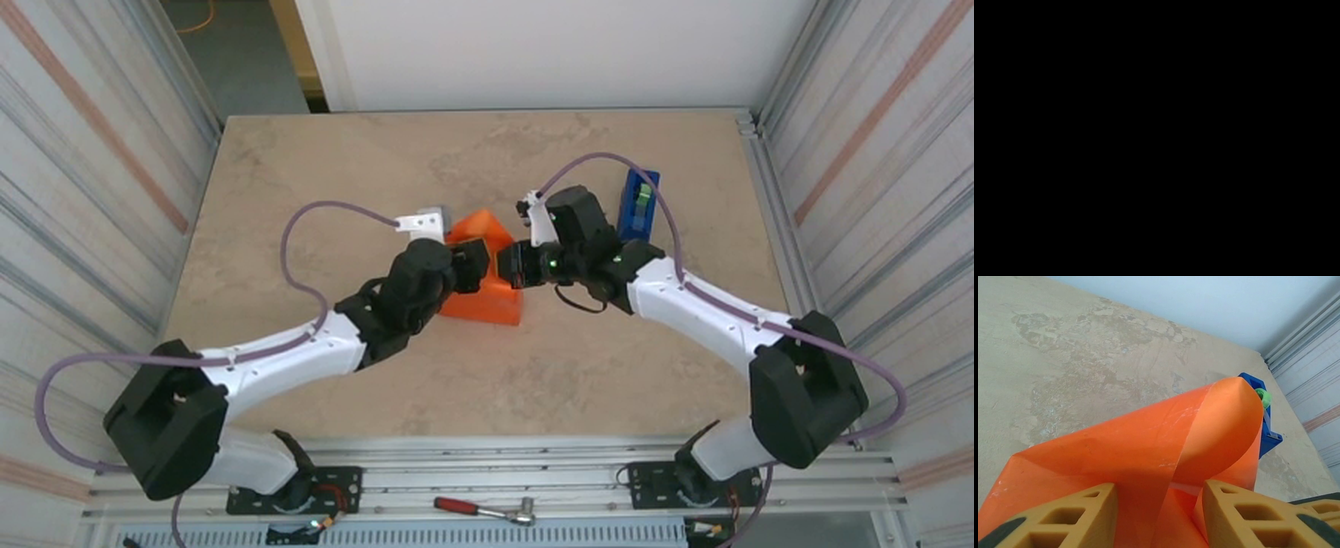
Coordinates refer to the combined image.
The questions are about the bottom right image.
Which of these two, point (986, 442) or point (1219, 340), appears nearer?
point (986, 442)

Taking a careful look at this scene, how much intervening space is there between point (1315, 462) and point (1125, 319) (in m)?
0.536

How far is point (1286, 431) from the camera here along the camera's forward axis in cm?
52.0

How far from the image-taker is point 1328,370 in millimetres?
611

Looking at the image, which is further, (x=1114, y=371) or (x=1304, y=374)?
(x=1304, y=374)

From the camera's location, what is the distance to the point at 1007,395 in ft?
0.859

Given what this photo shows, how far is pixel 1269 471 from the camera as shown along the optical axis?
40.9 cm

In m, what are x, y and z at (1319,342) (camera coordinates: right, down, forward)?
(0.476, -0.198, 0.638)

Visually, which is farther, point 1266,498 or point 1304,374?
point 1304,374

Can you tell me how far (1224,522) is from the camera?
0.065 meters

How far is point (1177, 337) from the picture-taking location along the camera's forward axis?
0.521 meters

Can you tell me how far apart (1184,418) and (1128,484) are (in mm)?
33

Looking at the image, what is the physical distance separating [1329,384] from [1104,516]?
733 mm

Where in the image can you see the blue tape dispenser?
(1263, 423)

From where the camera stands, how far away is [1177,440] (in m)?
0.080

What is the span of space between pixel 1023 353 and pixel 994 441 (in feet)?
0.444

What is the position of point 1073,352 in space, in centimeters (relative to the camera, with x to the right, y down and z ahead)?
(-13.2, -9.1, 34.7)

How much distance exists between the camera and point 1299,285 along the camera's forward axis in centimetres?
60.7
